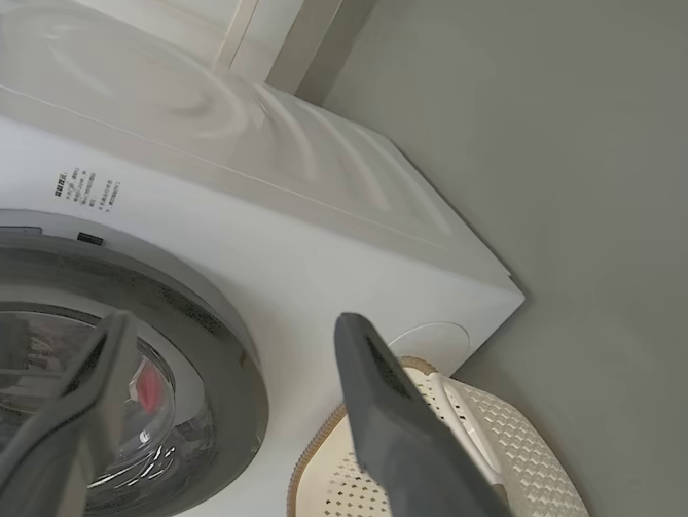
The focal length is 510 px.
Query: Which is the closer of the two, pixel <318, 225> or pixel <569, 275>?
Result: Pixel <318, 225> is closest.
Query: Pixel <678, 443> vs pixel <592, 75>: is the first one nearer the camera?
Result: Yes
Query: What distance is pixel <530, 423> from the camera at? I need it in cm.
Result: Pixel <530, 423> sits about 55.5 centimetres away.
